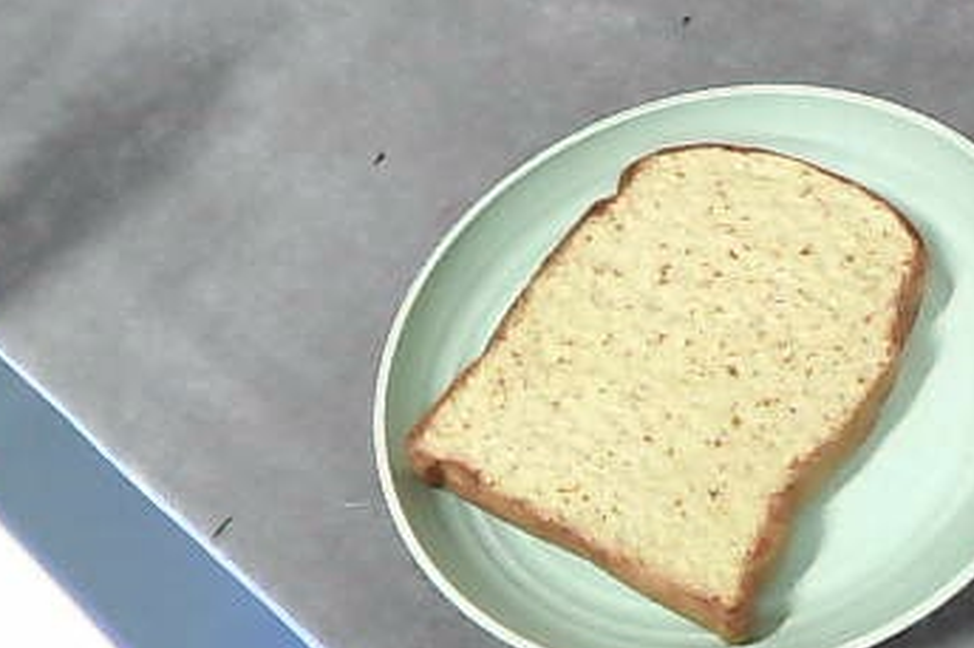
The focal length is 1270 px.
> Sliding the plate at (913,519) straight sideways out of the frame, which way is the longer trip, right or left?
Options: right | left
left
> In a vertically flipped version of this photo, is the plate at (913,519) on the left or right?
Options: left | right
right
